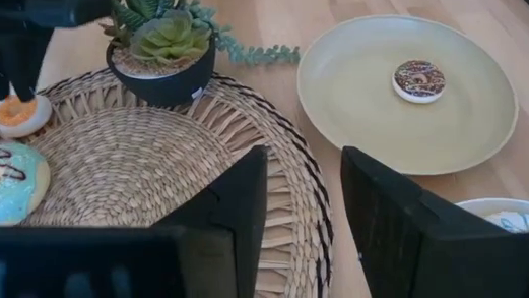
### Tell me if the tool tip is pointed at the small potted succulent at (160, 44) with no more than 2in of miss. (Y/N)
N

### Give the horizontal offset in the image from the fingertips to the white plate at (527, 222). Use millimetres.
159mm to the right

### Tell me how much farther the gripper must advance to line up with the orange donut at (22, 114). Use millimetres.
201mm

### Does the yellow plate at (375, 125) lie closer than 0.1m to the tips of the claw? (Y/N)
N

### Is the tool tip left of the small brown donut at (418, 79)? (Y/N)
Y

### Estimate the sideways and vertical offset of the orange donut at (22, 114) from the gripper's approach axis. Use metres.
0.253m to the left and 0.057m down

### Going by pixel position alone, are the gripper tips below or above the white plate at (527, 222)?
above

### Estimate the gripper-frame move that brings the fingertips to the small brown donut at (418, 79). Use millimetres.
132mm to the right, 26mm down and 215mm forward

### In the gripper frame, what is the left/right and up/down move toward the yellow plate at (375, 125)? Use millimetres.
85mm to the right and 62mm down

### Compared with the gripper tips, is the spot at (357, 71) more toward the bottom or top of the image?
top

